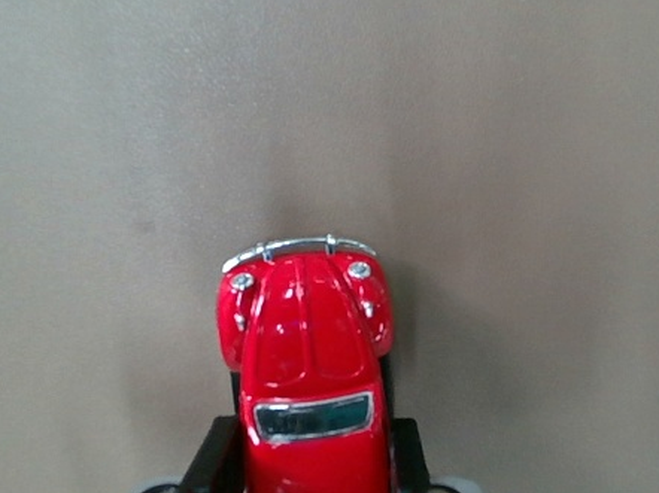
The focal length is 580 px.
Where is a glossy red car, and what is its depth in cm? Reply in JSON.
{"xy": [304, 312], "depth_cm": 14.3}
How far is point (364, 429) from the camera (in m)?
0.14
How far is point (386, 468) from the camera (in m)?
0.14
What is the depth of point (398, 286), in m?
0.17
